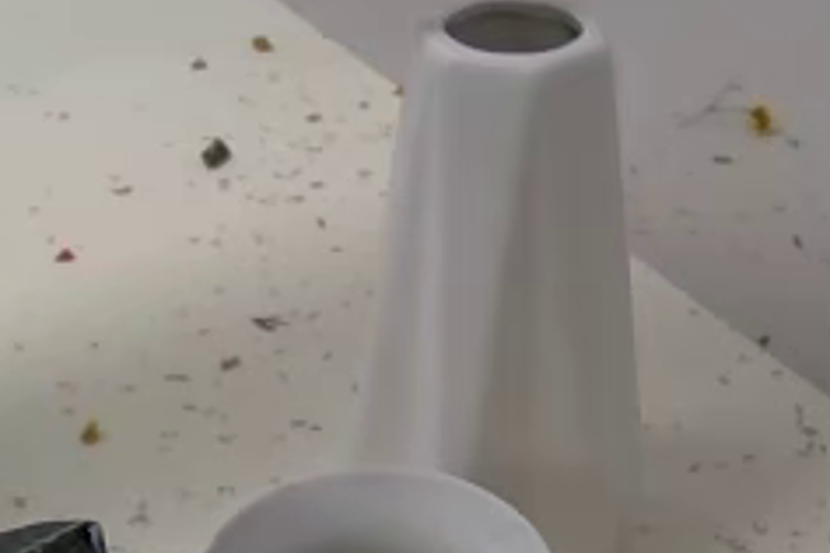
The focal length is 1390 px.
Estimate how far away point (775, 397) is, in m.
0.43
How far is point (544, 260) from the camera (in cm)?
30.3
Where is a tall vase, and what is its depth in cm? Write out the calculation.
Location: (499, 379)
Endpoints: (383, 299), (628, 299)
Apparent size = 628 − 383 = 245 px
Actual size ≈ 5.7 cm
Depth = focal length × actual size / apparent size = 1390 × 5.7 / 245 = 32.3 cm
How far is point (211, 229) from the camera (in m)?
0.51
